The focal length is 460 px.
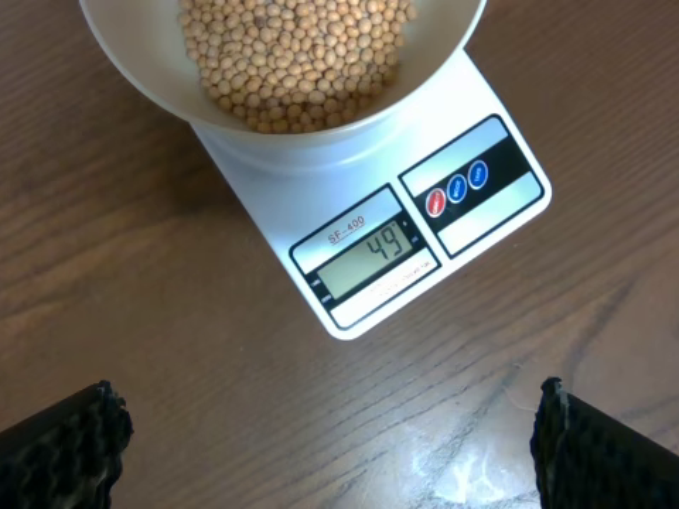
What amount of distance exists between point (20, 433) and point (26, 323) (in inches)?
9.29

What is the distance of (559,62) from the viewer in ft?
0.926

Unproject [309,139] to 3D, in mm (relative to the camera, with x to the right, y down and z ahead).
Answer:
(-11, -43, 173)

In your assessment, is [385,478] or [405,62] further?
[385,478]

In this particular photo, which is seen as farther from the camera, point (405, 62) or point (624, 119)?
point (624, 119)

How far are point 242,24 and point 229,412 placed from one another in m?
0.211

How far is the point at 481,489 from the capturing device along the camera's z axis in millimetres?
263

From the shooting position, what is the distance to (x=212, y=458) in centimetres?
26.2

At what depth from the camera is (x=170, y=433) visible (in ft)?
0.860

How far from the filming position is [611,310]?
272mm

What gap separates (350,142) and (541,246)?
131 millimetres

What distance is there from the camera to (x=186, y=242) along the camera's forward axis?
0.270 metres

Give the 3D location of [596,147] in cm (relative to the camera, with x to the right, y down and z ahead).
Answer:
(15.6, -6.5, 27.9)

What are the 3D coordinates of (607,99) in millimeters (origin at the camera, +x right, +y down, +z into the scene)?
(164, -95, 281)

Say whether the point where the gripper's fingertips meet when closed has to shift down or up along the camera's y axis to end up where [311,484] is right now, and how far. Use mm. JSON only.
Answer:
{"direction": "down", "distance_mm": 98}

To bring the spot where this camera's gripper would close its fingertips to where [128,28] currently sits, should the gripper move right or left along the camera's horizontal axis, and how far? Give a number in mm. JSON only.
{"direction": "left", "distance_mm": 89}

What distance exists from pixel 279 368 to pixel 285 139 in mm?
145

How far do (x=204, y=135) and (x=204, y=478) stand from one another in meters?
0.194

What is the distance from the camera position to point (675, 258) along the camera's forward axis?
275mm

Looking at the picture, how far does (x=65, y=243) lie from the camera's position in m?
0.269

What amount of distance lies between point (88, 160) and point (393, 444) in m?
0.247

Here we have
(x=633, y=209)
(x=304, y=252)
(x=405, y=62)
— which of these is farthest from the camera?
(x=633, y=209)

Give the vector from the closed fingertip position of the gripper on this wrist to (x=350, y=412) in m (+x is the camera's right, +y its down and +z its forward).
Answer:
(0.008, 0.057, 0.170)

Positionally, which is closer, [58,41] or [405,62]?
[405,62]

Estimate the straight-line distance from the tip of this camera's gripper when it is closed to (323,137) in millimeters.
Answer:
111

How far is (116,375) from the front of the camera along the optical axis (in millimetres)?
264

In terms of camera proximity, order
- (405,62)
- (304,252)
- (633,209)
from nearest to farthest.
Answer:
(405,62) → (304,252) → (633,209)
